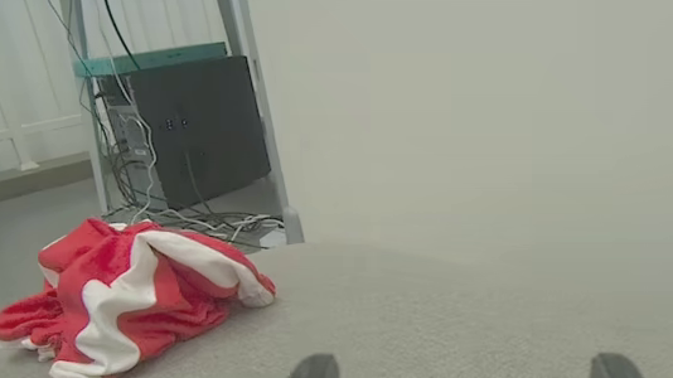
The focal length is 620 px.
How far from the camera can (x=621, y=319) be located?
383 millimetres

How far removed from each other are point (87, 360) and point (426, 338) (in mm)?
212

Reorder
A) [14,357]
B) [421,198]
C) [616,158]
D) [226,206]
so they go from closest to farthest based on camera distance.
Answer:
1. [14,357]
2. [616,158]
3. [421,198]
4. [226,206]

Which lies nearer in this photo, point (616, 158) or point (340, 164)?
point (616, 158)

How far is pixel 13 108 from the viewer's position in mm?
3084

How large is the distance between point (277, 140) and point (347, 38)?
0.916ft

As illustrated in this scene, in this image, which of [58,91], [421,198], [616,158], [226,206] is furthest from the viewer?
[58,91]

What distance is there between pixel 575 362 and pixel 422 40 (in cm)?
64.2

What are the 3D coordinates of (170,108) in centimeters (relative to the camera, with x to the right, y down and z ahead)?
(-54.0, -25.0, 228.9)

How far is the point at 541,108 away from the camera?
0.778 metres

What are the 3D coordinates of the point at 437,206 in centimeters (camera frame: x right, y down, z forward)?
(15.3, 2.5, 95.5)

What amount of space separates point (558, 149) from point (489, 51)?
0.506 ft

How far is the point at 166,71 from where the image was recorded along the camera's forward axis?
228.5 centimetres

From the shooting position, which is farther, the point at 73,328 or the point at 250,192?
the point at 250,192

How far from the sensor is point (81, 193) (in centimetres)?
298.0

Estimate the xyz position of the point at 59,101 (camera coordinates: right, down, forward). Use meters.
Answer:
(-1.228, -0.367, 3.180)

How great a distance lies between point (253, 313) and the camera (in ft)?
1.540

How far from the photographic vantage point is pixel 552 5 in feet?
2.416

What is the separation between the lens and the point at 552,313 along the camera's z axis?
40.3 cm

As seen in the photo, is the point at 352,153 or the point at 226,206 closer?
the point at 352,153

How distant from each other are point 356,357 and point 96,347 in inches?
6.20

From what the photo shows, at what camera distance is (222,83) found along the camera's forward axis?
2516mm

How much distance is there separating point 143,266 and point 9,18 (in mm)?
3008
